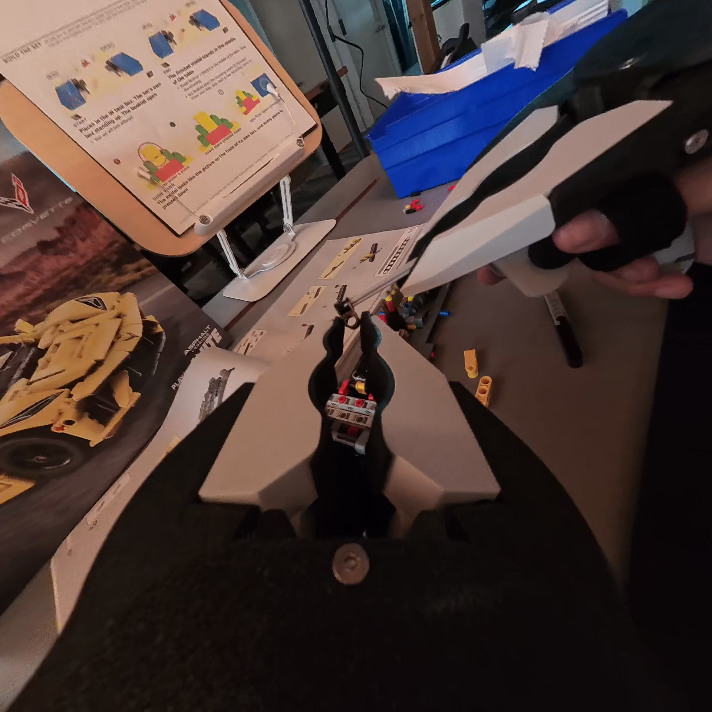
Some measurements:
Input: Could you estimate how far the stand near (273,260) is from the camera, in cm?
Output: approximately 54.9 cm
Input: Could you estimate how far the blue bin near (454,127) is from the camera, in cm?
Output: approximately 38.0 cm
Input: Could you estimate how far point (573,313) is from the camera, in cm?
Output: approximately 21.3 cm
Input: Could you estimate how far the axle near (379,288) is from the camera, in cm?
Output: approximately 14.2 cm
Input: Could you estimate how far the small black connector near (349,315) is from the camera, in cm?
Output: approximately 14.3 cm
